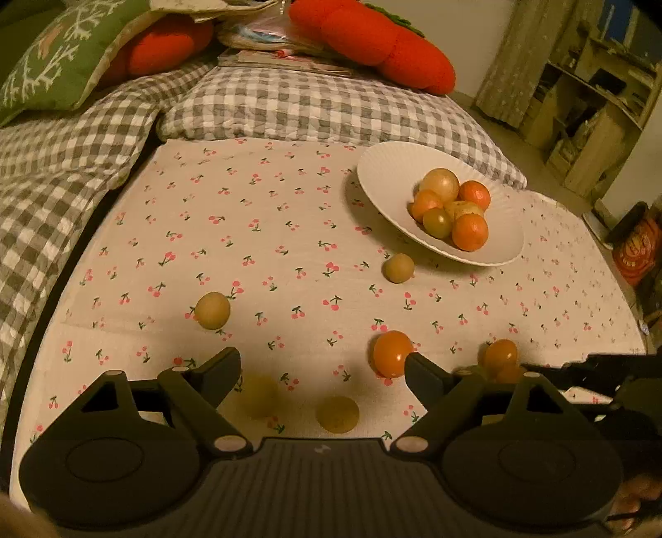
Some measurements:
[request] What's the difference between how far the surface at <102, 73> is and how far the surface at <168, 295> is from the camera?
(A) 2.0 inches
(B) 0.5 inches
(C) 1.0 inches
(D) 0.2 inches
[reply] A
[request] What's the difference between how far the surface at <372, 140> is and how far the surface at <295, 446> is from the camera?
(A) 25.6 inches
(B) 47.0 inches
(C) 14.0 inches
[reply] C
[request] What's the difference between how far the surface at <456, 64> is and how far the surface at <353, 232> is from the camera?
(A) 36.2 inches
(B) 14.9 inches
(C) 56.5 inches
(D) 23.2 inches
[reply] C
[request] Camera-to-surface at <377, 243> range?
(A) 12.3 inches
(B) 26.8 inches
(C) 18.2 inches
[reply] A
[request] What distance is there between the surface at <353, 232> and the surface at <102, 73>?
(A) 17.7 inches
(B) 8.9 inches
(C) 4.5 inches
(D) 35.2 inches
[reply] A
